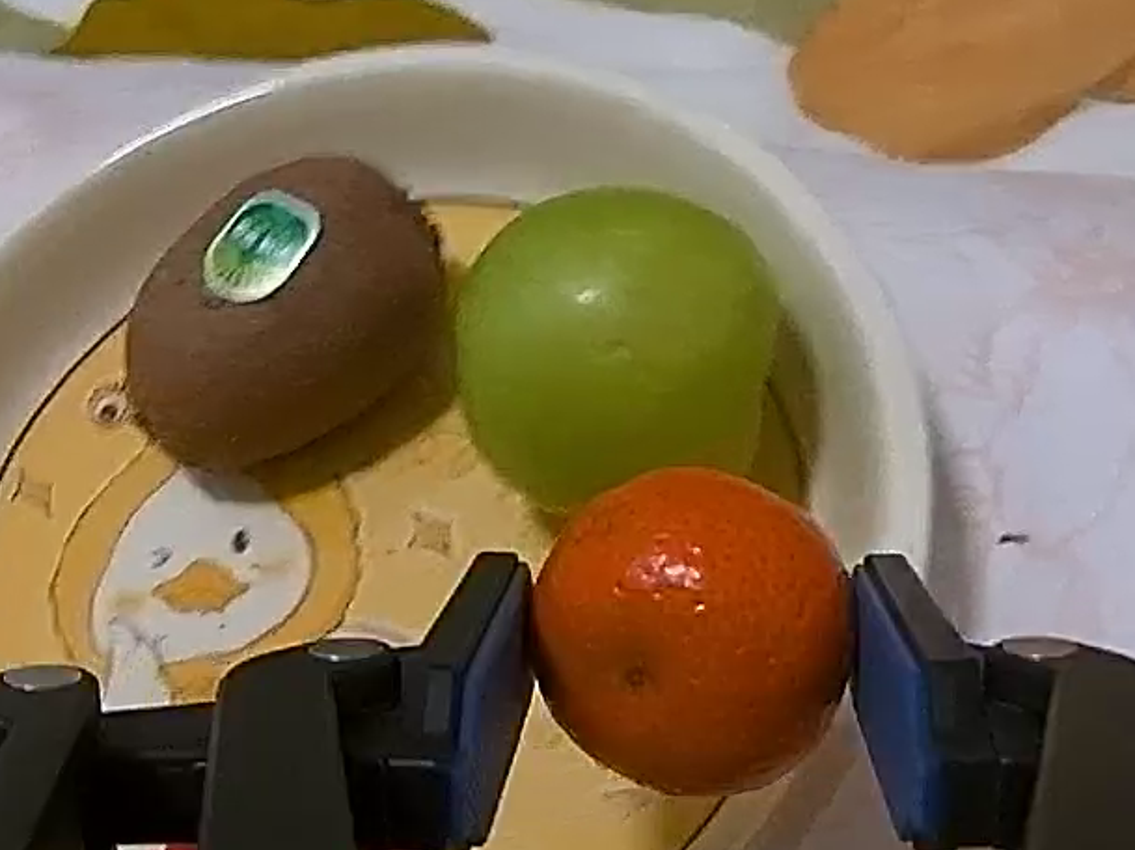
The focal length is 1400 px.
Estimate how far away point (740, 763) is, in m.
0.128
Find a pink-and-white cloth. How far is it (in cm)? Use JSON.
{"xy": [1053, 343], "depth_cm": 24.9}
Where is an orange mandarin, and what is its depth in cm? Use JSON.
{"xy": [694, 627], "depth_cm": 12.6}
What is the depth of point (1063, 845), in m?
0.072
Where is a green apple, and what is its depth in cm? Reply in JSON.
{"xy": [615, 343], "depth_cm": 20.6}
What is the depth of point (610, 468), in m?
0.210
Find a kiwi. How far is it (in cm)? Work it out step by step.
Location: (284, 334)
Edge pixels: (225, 193), (336, 440)
Size in the image = sqrt((336 - 225)**2 + (440 - 193)**2) = 271 px
True size ~ 4.9 cm
Distance from the camera = focal length * true size / size in the image = 1400 * 4.9 / 271 = 25.3 cm
